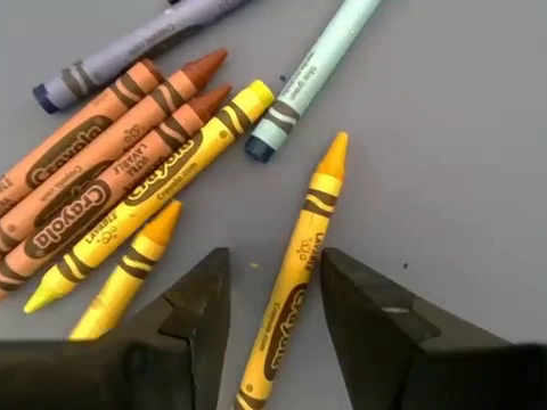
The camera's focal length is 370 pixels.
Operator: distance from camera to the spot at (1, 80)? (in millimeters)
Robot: 99 mm.
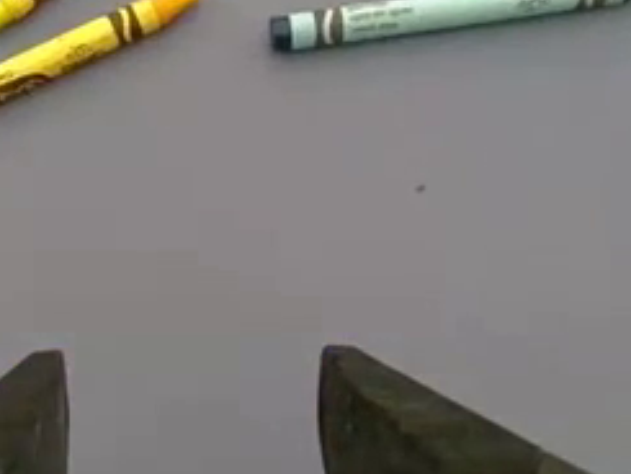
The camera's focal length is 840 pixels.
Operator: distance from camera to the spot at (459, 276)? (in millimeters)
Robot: 197 mm.
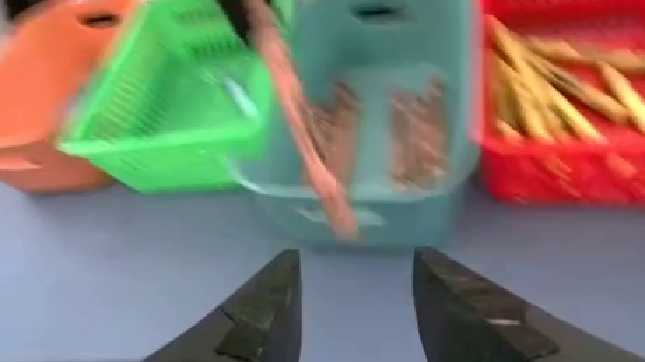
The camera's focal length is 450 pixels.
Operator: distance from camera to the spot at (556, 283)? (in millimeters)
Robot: 196 mm.
